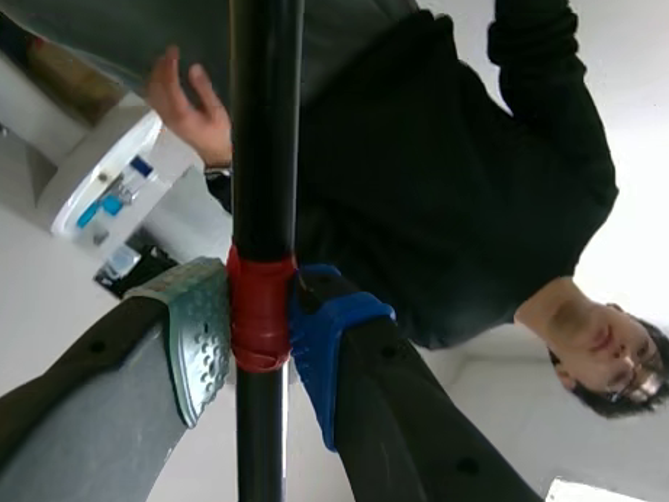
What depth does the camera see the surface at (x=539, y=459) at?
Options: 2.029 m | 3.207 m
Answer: 2.029 m
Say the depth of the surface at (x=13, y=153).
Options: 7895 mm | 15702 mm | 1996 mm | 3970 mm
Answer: 1996 mm
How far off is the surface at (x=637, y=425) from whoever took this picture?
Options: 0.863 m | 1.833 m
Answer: 1.833 m
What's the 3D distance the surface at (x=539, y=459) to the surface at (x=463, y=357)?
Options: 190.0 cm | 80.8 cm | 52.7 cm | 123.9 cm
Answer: 80.8 cm
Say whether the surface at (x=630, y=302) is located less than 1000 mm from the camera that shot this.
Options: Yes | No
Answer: No
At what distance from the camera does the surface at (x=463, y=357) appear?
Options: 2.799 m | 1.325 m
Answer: 2.799 m
